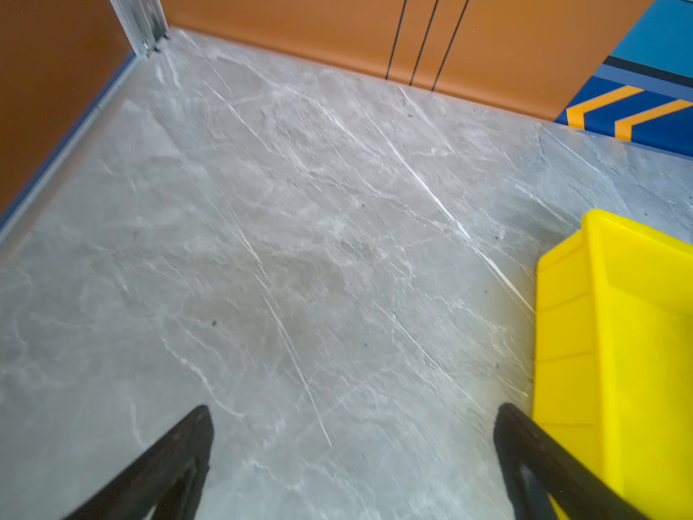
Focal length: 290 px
In this image, the depth of pixel (371, 494) is roughly 204 mm.
Relative to the camera, pixel (608, 320) sits at a depth of 196 mm.
Going straight from pixel (608, 320) to pixel (251, 121) covers 373 mm.
